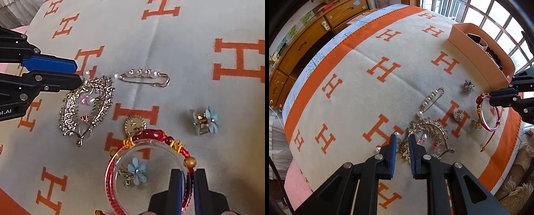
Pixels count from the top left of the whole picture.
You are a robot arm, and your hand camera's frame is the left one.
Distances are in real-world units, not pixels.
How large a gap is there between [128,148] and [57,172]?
11.1 cm

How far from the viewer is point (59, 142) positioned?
223mm

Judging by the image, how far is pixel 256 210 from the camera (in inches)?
4.35

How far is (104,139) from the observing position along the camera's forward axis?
0.192m

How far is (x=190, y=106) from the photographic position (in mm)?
163

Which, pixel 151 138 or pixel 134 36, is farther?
pixel 134 36

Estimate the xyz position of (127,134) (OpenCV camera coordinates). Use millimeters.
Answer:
(-4, 23, 179)

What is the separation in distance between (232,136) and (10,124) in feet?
1.019

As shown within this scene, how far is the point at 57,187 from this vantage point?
20.3 cm

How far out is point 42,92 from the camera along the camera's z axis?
277 mm

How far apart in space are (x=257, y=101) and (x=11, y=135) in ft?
1.041

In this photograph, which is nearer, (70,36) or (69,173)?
(69,173)

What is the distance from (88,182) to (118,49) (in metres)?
0.139

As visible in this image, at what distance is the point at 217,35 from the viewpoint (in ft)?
0.579

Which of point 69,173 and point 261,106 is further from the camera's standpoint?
point 69,173

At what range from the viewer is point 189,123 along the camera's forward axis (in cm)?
15.8

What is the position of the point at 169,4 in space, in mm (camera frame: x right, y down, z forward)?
(37, -119, 223)

